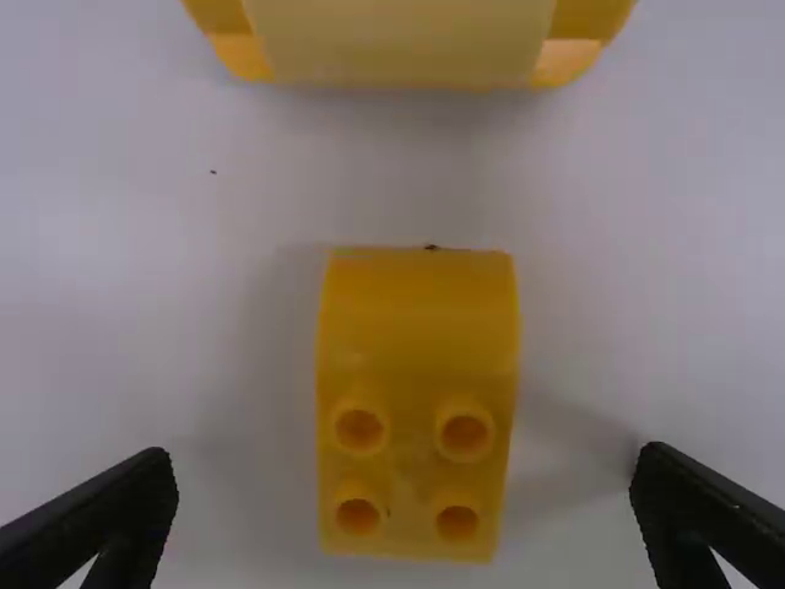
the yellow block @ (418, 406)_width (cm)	3.1
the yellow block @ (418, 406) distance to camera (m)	0.075
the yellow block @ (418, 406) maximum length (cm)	5.5
